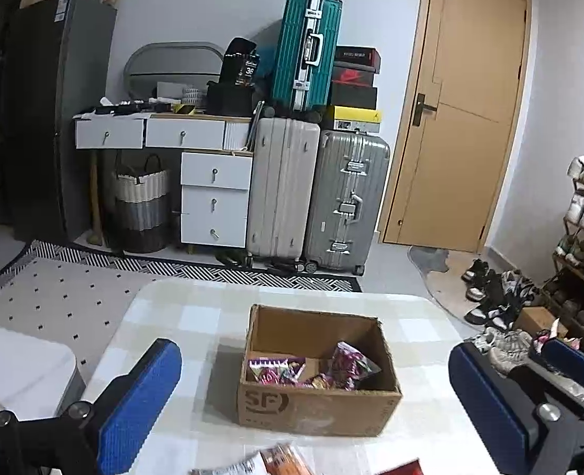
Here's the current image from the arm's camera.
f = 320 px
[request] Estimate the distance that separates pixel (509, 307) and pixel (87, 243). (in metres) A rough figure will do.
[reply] 2.73
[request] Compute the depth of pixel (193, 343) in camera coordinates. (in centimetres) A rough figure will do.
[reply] 56
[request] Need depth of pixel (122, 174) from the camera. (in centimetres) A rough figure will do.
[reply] 161
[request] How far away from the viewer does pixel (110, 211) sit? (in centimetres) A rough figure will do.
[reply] 185
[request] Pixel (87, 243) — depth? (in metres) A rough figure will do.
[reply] 1.78
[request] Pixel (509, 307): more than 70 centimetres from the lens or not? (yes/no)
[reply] Yes.
